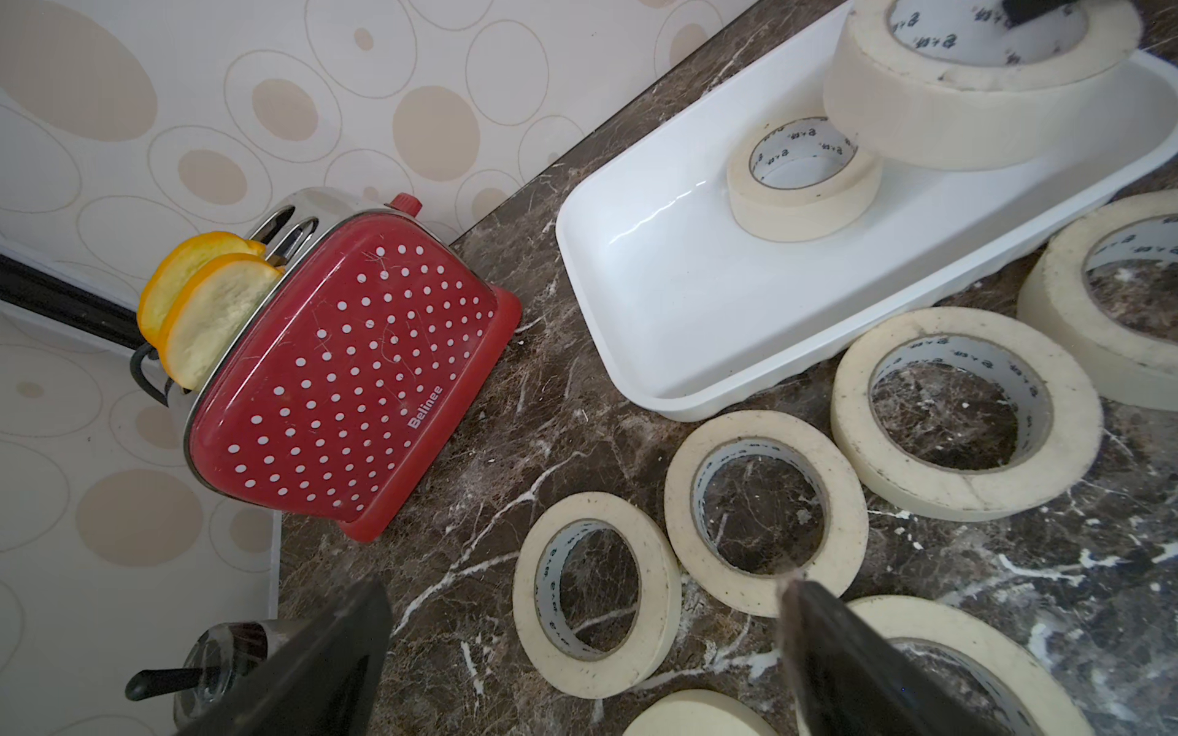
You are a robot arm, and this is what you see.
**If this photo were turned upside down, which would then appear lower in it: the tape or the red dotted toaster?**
the red dotted toaster

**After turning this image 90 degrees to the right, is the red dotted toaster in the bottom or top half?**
top

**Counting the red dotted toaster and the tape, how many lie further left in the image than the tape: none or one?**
one

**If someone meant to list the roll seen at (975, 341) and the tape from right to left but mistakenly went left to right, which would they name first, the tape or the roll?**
the tape

